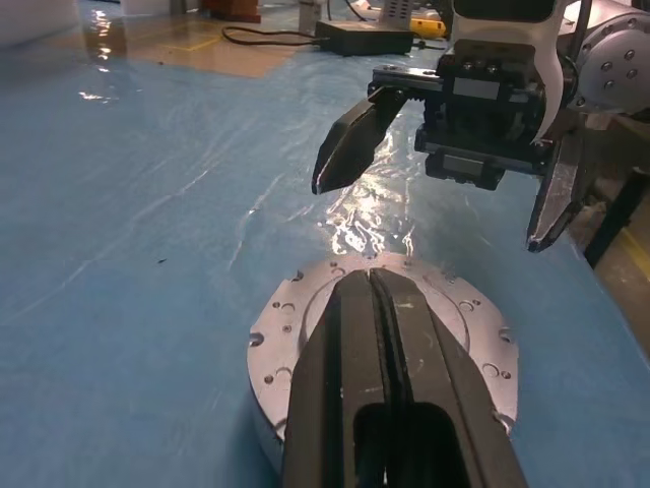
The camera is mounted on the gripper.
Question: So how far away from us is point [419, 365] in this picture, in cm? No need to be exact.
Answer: about 6 centimeters

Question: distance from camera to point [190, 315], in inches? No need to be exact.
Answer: about 8 inches

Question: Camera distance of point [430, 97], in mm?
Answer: about 189 millimeters

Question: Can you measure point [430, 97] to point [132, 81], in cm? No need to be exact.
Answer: about 44 centimeters

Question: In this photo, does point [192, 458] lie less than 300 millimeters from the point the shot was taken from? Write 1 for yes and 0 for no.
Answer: 1

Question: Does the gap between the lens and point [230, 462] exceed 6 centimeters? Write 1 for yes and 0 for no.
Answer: 1

